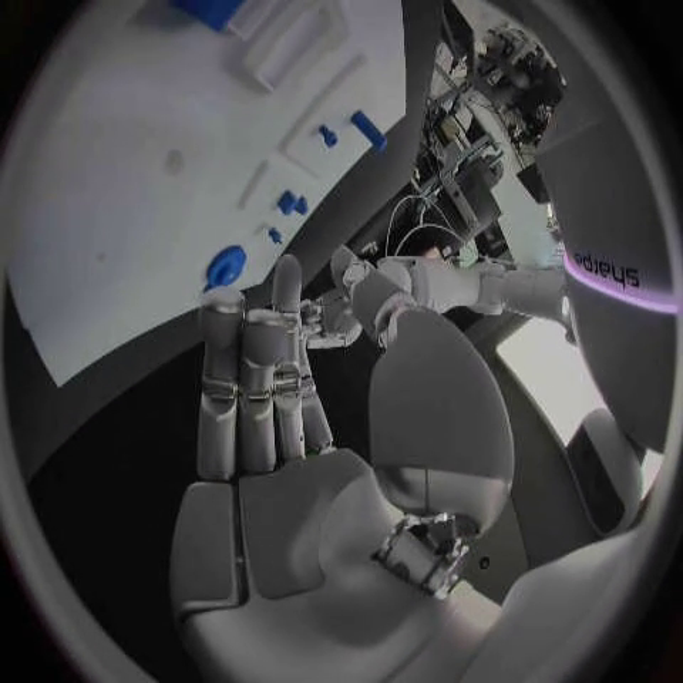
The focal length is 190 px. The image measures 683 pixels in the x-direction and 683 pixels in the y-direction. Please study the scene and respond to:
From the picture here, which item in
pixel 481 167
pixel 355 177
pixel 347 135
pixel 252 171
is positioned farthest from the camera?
pixel 481 167

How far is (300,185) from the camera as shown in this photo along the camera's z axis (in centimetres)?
22.5

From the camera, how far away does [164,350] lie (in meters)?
0.268

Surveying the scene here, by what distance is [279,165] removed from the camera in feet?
0.552

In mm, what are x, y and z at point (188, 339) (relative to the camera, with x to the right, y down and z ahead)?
(-301, -2, 321)

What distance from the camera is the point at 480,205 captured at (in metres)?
0.891

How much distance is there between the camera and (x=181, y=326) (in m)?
0.269

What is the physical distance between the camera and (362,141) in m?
0.222

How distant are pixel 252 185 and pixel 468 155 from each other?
143.4 cm

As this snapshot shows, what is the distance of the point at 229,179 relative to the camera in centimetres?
13.6

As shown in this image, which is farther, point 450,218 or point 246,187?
point 450,218

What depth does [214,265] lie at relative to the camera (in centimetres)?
21.0

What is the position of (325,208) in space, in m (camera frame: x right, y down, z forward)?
(-0.023, -0.212, 0.350)

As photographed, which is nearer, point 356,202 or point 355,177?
point 355,177

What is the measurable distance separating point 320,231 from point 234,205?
0.299 metres

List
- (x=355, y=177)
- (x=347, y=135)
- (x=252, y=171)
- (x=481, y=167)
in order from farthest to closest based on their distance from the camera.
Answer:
(x=481, y=167), (x=355, y=177), (x=347, y=135), (x=252, y=171)

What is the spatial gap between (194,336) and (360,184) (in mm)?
439

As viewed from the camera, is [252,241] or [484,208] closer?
[252,241]

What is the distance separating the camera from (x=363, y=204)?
18.94 inches

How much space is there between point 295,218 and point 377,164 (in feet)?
0.665

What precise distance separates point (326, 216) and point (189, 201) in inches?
12.51

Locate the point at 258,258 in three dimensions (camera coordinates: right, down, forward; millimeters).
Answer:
(-137, -116, 308)

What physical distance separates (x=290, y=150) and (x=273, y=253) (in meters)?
0.201
